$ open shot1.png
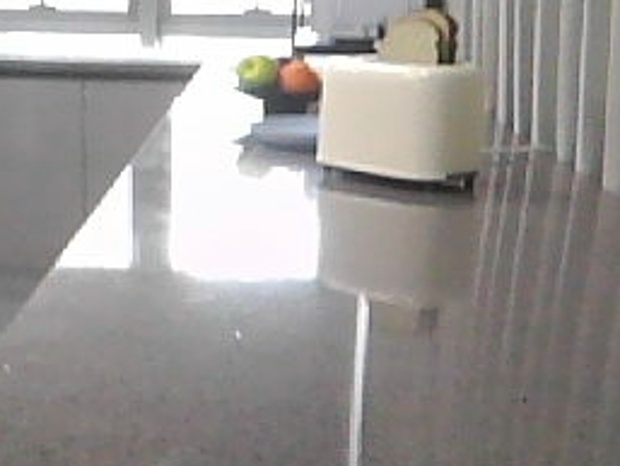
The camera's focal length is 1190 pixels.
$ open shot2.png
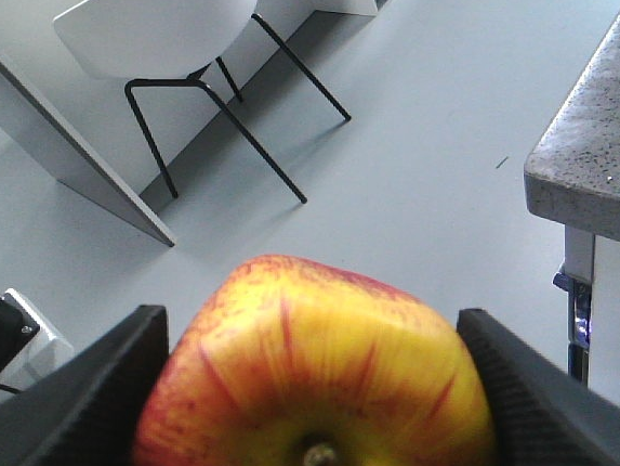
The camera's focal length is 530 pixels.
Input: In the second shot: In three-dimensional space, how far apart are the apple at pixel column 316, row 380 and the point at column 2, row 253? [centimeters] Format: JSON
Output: {"value_cm": 222}
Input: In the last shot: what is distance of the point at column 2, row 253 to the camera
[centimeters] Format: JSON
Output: {"value_cm": 200}
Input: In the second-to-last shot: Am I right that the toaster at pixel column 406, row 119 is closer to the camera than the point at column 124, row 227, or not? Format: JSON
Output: {"value": false}
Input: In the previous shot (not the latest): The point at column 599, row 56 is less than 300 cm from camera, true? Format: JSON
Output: {"value": true}
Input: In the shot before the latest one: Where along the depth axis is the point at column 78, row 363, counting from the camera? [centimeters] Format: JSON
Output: {"value_cm": 86}
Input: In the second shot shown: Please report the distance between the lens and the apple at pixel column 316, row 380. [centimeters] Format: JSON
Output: {"value_cm": 9}
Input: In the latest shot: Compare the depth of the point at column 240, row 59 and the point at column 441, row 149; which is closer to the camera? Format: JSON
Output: {"value": "point at column 441, row 149"}
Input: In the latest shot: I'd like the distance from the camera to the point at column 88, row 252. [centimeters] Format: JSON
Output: {"value_cm": 183}
